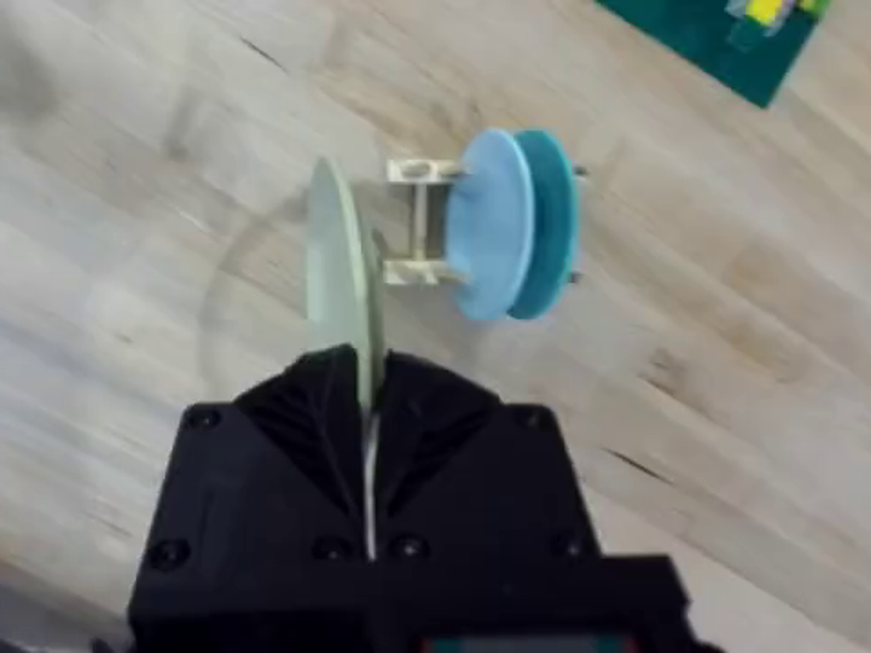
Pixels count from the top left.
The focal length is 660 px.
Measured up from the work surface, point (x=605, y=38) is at 0.0 centimetres.
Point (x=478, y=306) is 7.0 centimetres above the work surface.
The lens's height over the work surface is 45.5 centimetres.
